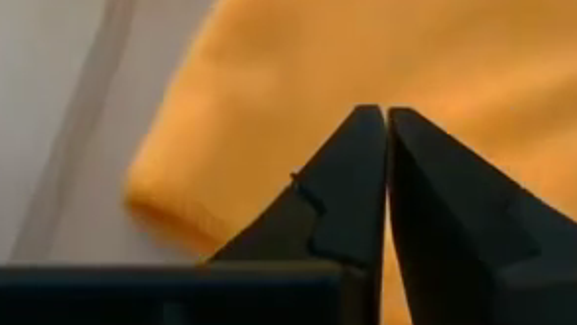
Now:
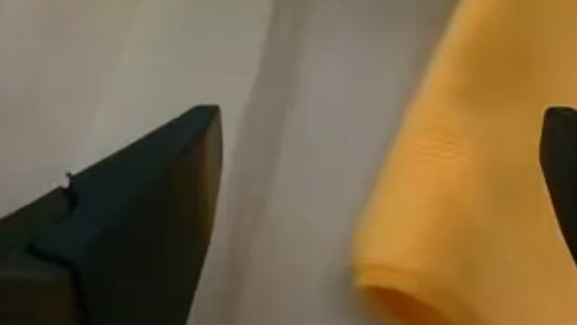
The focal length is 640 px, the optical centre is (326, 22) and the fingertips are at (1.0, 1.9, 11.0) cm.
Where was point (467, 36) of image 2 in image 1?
[228, 7]
